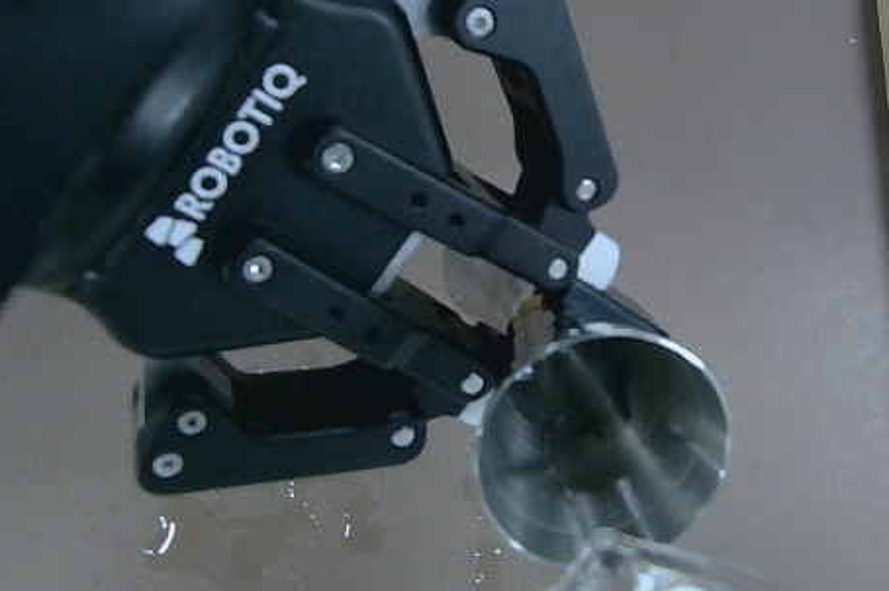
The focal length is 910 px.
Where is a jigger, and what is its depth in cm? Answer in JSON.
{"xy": [604, 443], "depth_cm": 19.3}
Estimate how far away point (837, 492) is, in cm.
40.3
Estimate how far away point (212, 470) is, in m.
0.185
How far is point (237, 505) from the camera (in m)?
0.359
